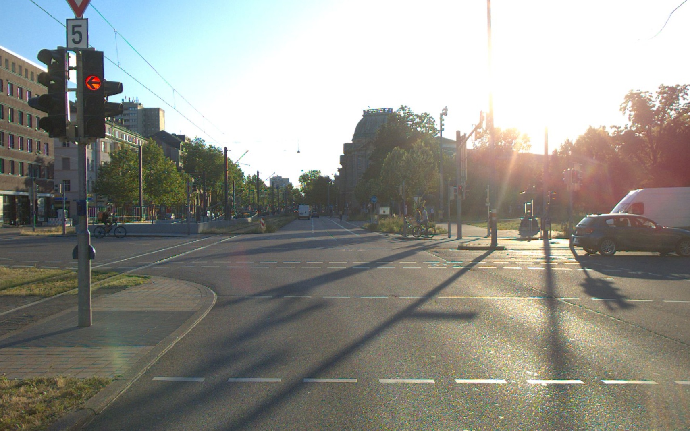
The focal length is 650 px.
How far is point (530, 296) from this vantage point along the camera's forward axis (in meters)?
12.2

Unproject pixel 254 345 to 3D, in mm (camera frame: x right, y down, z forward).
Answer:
(-1035, 1420, 7425)

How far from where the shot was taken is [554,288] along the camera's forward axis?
525 inches

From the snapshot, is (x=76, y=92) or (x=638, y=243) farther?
(x=638, y=243)

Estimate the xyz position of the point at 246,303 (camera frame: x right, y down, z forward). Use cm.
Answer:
(-167, 142, 1105)

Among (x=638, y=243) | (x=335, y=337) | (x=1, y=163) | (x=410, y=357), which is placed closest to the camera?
(x=410, y=357)

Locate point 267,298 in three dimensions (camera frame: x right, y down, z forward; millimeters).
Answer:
(-1385, 1406, 11536)

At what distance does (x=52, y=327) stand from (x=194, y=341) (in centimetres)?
227

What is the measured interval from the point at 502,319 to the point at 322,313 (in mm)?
2667

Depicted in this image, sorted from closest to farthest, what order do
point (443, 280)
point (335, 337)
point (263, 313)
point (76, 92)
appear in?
point (335, 337) < point (76, 92) < point (263, 313) < point (443, 280)

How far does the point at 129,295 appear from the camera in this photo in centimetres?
1169

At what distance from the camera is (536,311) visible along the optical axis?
10253mm

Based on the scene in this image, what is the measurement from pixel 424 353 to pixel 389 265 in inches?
464

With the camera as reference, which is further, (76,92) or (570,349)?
(76,92)

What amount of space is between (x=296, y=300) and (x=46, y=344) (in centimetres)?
460

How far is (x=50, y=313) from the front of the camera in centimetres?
978

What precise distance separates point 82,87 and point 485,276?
1028 cm

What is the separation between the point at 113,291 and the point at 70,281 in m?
2.93

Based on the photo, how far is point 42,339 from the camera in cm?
768

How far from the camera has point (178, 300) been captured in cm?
1108

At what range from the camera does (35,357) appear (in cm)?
679

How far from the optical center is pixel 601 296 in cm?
1225

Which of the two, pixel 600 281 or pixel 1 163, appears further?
pixel 1 163
